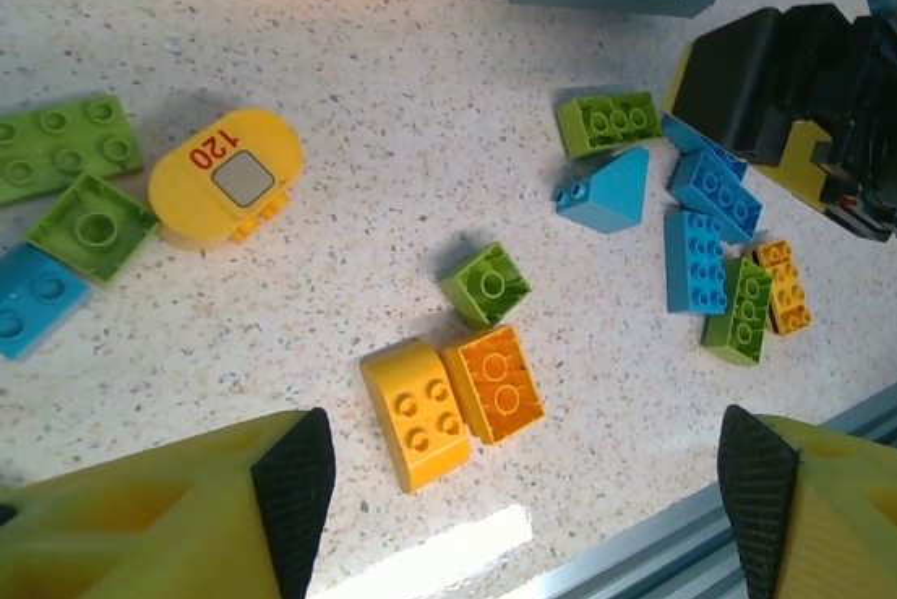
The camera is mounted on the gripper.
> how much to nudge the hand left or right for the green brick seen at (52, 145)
7.2 inches to the left
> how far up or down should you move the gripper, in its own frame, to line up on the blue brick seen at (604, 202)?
3.2 inches down
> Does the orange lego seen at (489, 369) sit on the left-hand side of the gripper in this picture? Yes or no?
Yes
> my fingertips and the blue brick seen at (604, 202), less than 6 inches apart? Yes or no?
No
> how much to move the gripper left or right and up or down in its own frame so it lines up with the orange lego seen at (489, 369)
0.7 inches to the left, then 5.1 inches down
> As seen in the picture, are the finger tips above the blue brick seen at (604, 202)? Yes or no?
No
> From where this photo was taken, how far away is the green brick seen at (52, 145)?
About 9.4 inches
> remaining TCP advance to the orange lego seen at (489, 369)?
About 6.5 inches
